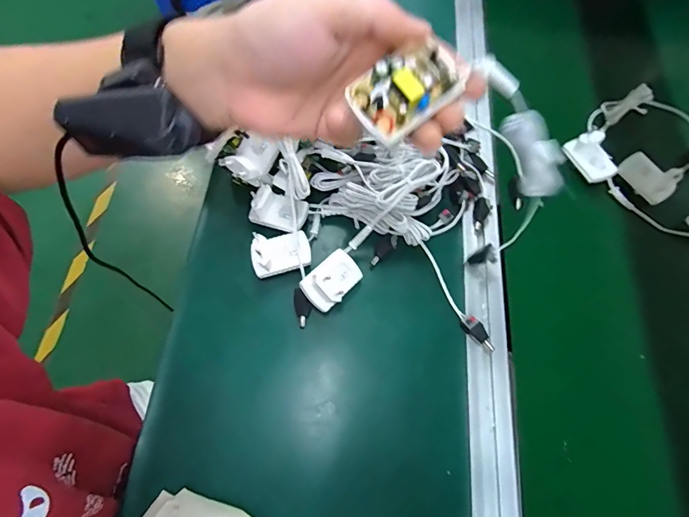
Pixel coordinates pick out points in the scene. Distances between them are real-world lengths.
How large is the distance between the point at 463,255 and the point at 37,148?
388 millimetres

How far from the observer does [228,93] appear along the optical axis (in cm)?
22.4

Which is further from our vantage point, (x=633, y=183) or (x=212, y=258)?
(x=633, y=183)

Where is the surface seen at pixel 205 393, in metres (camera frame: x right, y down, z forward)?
(-0.138, 0.134, 0.396)

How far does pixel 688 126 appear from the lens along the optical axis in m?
0.52

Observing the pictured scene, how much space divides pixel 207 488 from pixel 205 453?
0.100ft

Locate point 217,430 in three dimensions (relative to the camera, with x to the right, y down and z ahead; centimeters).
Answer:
(-12.4, 16.8, 39.0)

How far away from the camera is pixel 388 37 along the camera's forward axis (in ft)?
0.68

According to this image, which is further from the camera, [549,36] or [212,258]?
[549,36]

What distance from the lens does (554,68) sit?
740 millimetres

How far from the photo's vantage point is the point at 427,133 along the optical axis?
0.691 feet

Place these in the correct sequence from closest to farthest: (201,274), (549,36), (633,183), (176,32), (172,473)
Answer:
1. (176,32)
2. (172,473)
3. (201,274)
4. (633,183)
5. (549,36)

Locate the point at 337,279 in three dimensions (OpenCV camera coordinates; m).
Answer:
(-0.007, 0.021, 0.400)

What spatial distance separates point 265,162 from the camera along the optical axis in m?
0.41

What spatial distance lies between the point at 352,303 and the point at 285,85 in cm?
25.2

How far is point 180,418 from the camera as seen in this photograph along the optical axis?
383 millimetres

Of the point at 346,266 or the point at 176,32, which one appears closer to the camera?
the point at 176,32

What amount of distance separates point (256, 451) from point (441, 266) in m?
0.27

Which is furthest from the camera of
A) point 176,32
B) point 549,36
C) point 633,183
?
point 549,36

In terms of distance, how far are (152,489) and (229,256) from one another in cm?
22.3

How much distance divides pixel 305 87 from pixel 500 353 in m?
0.31

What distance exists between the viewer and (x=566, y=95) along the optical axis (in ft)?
2.46

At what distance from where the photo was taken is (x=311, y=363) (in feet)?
1.37
